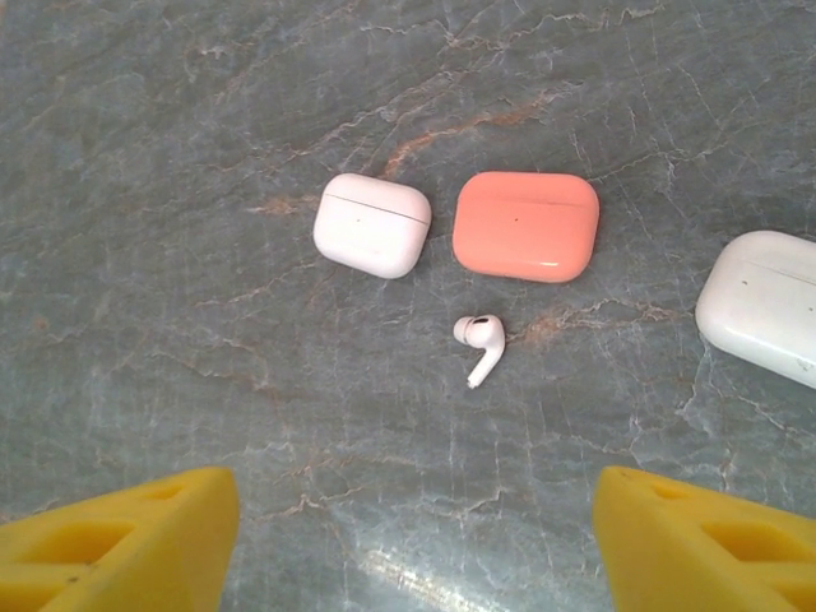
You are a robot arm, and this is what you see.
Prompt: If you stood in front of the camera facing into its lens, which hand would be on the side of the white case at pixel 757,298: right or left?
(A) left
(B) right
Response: A

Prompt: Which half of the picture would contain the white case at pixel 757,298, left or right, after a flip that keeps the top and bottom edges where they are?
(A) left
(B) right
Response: A

